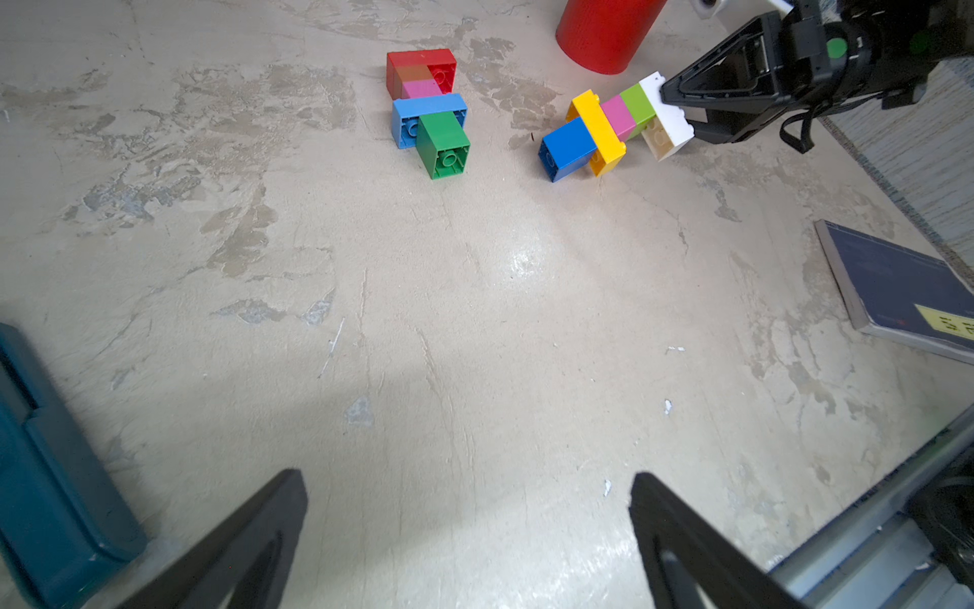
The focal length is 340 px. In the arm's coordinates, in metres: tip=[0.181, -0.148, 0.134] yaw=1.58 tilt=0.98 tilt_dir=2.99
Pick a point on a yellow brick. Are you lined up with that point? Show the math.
Yellow brick: pixel (586, 108)
Where the gripper would land, going straight down: (426, 489)
Gap right in the picture ≈ 0.124 m
Gap up in the picture ≈ 0.284 m
Picture right, in the arm's axes = (cos(yaw), sin(yaw)) = (cos(1.58), sin(1.58)) = (-0.009, 1.000)
Picture up, in the arm's axes = (-sin(yaw), cos(yaw)) = (-1.000, -0.009)
Move = gap right × picture right + gap up × picture up = 0.124 × (-0.009, 1.000) + 0.284 × (-1.000, -0.009) = (-0.285, 0.121) m
Goal = tip + move = (0.181, -0.148) + (-0.285, 0.121) = (-0.104, -0.027) m
Length of the move = √((-0.285)² + 0.121²) = 0.310 m
Lined up (within 0.02 m)? 0.310 ≥ 0.02, so no
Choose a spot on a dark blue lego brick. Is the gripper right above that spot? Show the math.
Dark blue lego brick: pixel (566, 150)
Where the gripper would land, going straight down: (426, 489)
Gap right in the picture ≈ 0.105 m
Gap up in the picture ≈ 0.247 m
Picture right, in the arm's axes = (cos(yaw), sin(yaw)) = (cos(1.58), sin(1.58)) = (-0.009, 1.000)
Picture up, in the arm's axes = (-sin(yaw), cos(yaw)) = (-1.000, -0.009)
Move = gap right × picture right + gap up × picture up = 0.105 × (-0.009, 1.000) + 0.247 × (-1.000, -0.009) = (-0.248, 0.103) m
Goal = tip + move = (0.181, -0.148) + (-0.248, 0.103) = (-0.067, -0.045) m
Length of the move = √((-0.248)² + 0.103²) = 0.269 m
Lined up (within 0.02 m)? 0.269 ≥ 0.02, so no
